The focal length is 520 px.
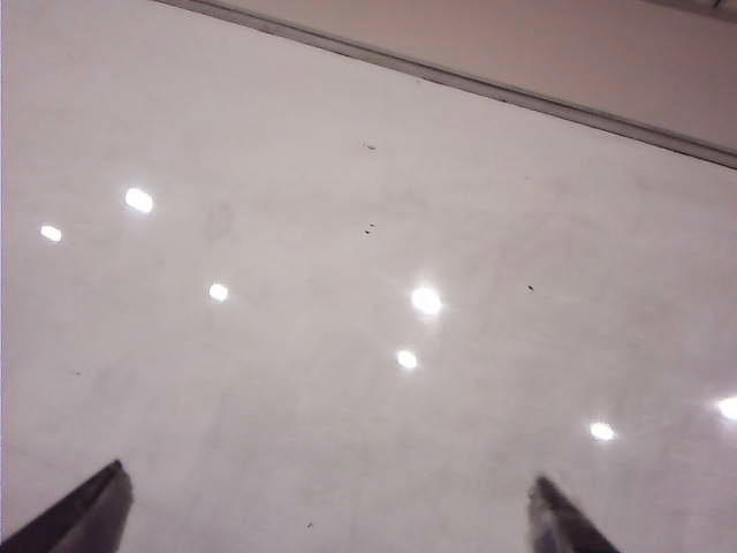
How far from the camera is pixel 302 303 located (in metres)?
0.369

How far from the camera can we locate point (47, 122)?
0.414 metres

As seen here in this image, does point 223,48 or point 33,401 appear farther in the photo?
point 223,48

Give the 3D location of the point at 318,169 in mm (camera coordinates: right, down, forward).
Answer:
(-44, -81, 403)

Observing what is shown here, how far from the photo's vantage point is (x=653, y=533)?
32.7 cm

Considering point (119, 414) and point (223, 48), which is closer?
point (119, 414)

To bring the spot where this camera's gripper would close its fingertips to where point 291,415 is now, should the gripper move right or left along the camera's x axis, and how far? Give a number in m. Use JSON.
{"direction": "left", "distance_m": 0.046}

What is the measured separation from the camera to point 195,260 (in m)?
0.378

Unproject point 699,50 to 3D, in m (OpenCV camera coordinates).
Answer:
(0.274, -0.190, 0.443)

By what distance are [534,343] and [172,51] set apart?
0.372 m

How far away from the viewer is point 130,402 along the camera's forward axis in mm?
347

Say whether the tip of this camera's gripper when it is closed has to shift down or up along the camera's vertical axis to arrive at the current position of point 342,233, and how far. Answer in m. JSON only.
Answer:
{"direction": "up", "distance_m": 0.068}

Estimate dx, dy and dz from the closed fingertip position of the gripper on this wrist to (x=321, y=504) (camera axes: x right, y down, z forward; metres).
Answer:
(-0.025, 0.109, 0.241)

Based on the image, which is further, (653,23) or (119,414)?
(653,23)

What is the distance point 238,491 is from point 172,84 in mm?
316

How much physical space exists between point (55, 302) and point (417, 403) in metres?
0.260

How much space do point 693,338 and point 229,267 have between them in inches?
12.92

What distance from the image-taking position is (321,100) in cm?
42.3

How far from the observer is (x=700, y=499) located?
1.088ft

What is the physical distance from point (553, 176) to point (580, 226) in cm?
4.4

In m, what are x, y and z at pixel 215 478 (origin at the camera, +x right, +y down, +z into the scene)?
(-0.102, 0.131, 0.337)

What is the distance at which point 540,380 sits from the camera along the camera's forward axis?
35.4cm

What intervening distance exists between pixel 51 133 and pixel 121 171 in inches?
2.71

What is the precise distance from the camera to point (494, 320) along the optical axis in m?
0.367

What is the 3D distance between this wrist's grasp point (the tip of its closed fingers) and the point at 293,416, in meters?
0.260
